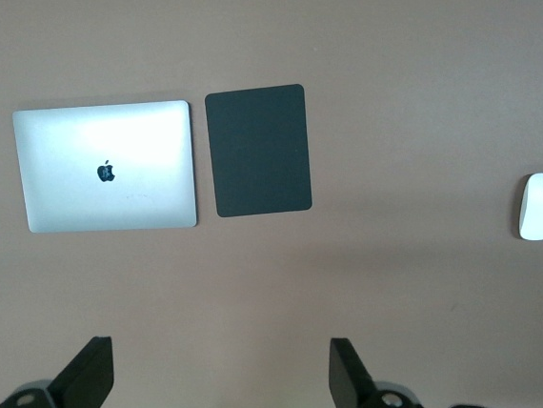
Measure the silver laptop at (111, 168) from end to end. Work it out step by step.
Real size ~ 30.4 cm
Edge pixels: (21, 174), (191, 163)
Apparent size = sqrt((191 - 21)**2 + (174 - 163)**2) = 170 px
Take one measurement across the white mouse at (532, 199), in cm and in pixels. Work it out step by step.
Real size ~ 10.8 cm
Edge pixels: (532, 174), (532, 239)
Apparent size = 239 - 174 = 65 px
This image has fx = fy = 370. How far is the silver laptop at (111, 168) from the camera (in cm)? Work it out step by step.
Depth = focal length * real size / apparent size = 370 * 30.4 / 170 = 66.2 cm
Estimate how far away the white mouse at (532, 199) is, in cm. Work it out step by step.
Depth = focal length * real size / apparent size = 370 * 10.8 / 65 = 61.5 cm
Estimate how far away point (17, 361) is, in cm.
70.8
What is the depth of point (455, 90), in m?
0.594
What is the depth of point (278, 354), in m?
0.683
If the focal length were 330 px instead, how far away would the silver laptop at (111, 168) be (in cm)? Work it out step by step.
Depth = focal length * real size / apparent size = 330 * 30.4 / 170 = 59.0 cm
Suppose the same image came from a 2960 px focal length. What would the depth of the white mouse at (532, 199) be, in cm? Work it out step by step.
Depth = focal length * real size / apparent size = 2960 * 10.8 / 65 = 491.8 cm
